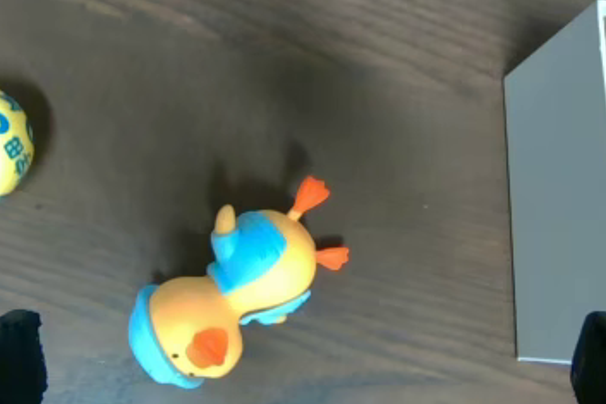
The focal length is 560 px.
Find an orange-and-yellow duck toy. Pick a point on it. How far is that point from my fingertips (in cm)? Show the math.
Where the fingertips would meet: at (297, 342), depth ~ 9.5 cm
Orange-and-yellow duck toy: at (191, 310), depth ~ 26.0 cm
Forward = object depth - fingertip depth = 26.0 - 9.5 = 16.5 cm
Right of the fingertips ~ -5.1 cm
Down from the fingertips ~ 4.3 cm
Total distance = sqrt(forward**2 + right**2 + down**2) = sqrt(16.5**2 + (-5.1)**2 + 4.3**2) = 17.8 cm
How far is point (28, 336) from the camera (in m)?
0.091
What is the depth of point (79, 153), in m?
0.321
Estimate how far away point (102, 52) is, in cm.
34.3
